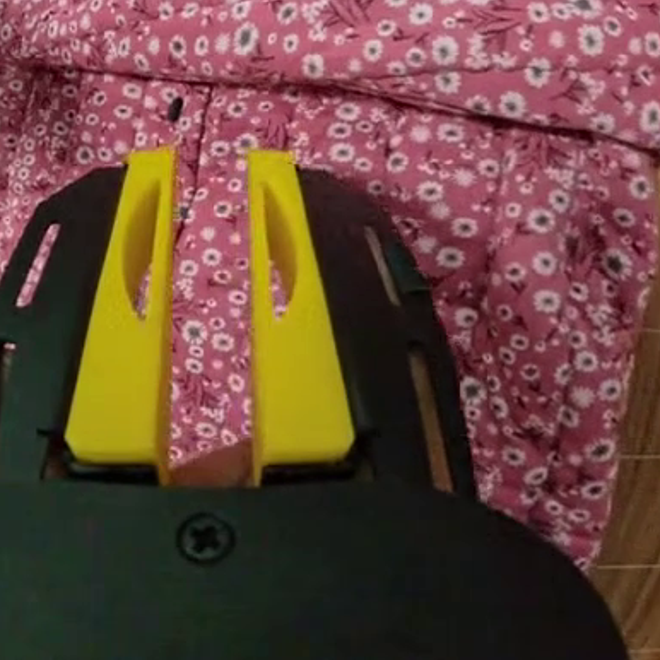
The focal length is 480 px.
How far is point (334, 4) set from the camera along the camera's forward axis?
0.203 metres

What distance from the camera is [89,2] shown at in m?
0.245

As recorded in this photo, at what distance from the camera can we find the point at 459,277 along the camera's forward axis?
26.8 cm

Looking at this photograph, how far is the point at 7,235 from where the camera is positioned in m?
0.339

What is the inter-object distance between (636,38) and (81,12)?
0.343 meters

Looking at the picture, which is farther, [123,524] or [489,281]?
[489,281]

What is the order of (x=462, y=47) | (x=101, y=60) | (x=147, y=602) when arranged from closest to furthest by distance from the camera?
(x=147, y=602), (x=462, y=47), (x=101, y=60)

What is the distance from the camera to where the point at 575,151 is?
236 millimetres

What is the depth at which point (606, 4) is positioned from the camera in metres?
0.177

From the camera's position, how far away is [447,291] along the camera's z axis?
0.272m

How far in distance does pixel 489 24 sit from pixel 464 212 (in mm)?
102

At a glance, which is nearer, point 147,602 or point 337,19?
point 147,602

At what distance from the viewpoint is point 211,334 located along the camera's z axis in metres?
0.303

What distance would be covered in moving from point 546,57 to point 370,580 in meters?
0.219

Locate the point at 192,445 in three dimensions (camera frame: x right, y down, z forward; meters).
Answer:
(-0.090, 0.082, 0.323)

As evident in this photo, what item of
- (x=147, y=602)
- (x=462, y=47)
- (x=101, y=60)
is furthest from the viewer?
(x=101, y=60)

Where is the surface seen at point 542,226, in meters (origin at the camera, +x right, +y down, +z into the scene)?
(0.110, -0.046, 0.234)

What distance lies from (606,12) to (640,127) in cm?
5.6

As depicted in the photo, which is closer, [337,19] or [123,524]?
[123,524]

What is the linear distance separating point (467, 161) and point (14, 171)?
0.353 m

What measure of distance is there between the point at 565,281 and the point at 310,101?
0.181 metres

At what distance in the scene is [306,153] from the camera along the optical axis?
10.84 inches

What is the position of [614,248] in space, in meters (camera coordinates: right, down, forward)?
(0.149, -0.032, 0.231)
